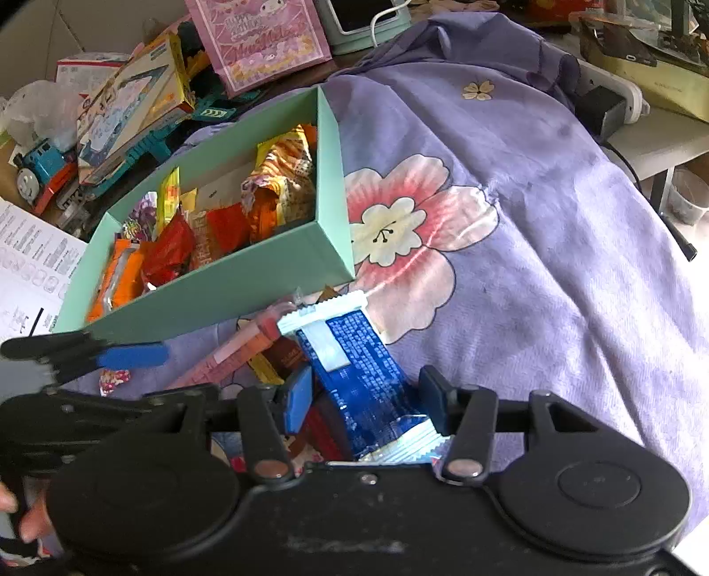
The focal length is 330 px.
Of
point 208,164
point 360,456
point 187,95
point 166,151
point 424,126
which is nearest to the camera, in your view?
point 360,456

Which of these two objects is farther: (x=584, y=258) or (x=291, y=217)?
(x=291, y=217)

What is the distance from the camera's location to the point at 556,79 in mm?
294

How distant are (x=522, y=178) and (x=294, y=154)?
0.574ft

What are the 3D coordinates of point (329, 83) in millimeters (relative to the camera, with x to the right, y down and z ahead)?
(-57, -326, 439)

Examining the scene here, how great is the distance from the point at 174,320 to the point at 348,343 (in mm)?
175

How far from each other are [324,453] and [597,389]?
147mm

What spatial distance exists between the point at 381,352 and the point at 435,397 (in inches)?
1.76

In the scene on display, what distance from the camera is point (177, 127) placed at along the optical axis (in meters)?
0.561

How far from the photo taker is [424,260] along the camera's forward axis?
0.212 metres

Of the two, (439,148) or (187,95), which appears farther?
(187,95)

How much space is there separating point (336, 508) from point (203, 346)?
0.231 metres

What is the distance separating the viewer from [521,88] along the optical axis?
0.938 feet

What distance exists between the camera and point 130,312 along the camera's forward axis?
0.224 m

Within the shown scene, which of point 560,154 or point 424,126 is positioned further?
point 424,126

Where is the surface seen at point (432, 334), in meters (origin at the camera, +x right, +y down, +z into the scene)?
(0.038, 0.024, 0.184)

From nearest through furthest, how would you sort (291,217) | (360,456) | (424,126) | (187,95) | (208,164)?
(360,456), (291,217), (424,126), (208,164), (187,95)

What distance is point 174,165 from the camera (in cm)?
36.2

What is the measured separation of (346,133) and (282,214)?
17.8 centimetres

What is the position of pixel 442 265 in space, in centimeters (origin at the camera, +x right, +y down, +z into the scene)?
(4.9, -1.7, 20.6)

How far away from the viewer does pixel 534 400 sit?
80mm

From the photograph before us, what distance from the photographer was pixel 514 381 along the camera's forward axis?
15.4 centimetres

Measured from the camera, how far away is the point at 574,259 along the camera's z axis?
0.179 m
